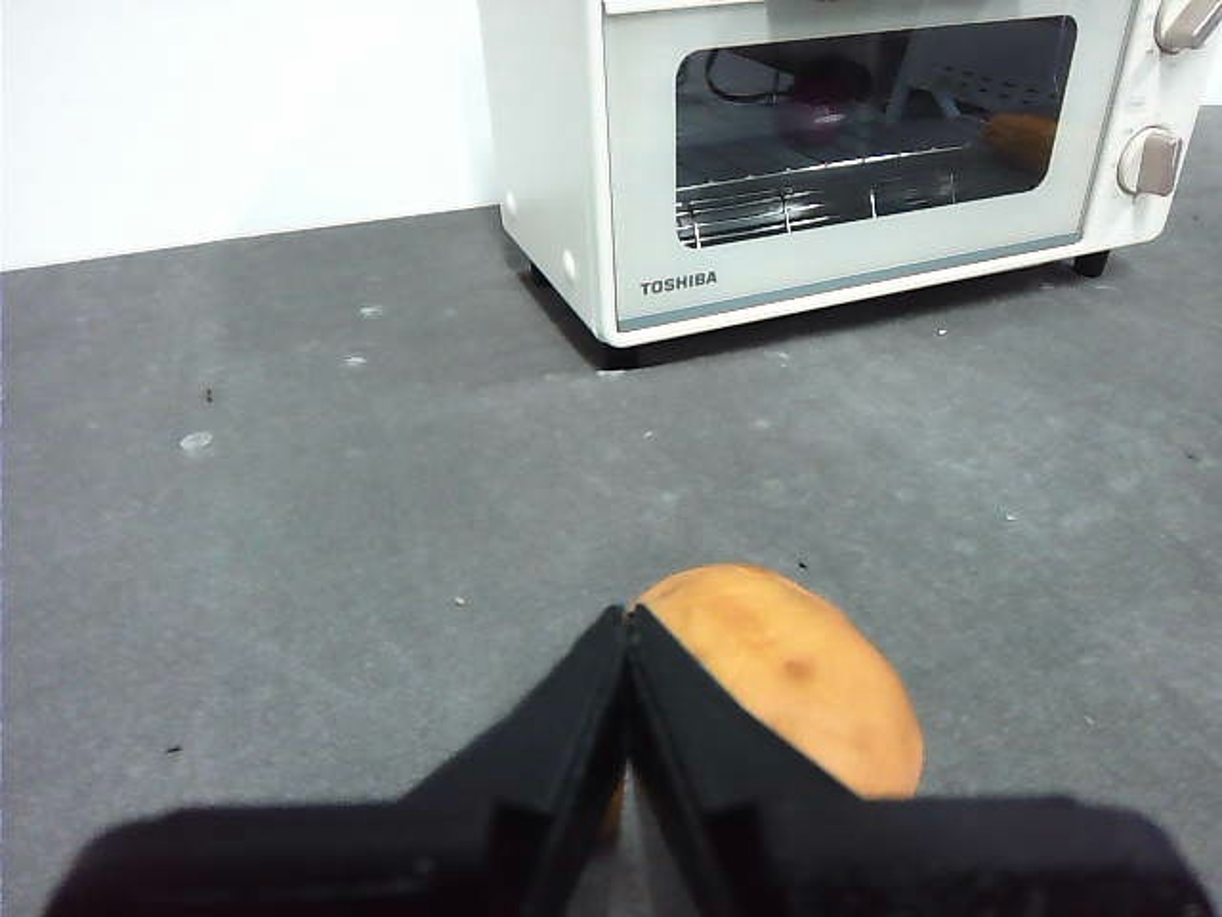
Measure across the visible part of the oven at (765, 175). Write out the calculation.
Actual size ≈ 40.2 cm
Endpoints: (493, 175), (1180, 175)
Size in pixels = 1180 - 493 = 687 px
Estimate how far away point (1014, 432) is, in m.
0.400
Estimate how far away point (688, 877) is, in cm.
8.2
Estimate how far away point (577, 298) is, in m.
0.458
